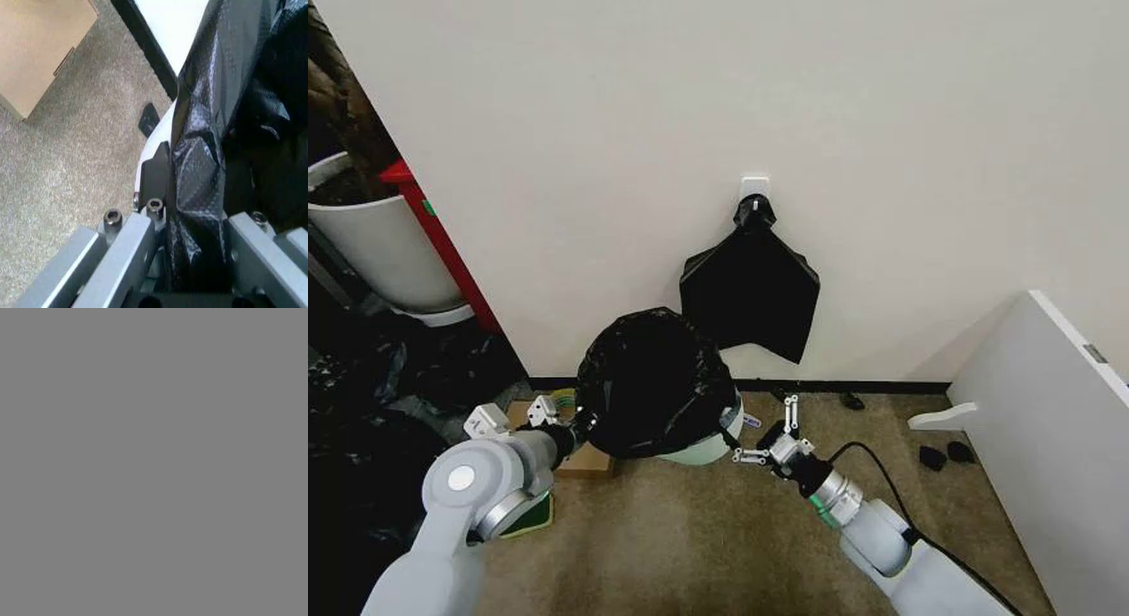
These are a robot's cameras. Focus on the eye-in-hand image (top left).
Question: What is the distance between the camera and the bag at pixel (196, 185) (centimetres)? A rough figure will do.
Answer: ~8 centimeters

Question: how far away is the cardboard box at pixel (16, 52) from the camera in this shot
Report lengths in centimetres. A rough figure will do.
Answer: ~28 centimeters

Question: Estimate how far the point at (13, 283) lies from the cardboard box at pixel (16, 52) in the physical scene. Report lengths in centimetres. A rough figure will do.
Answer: ~27 centimeters

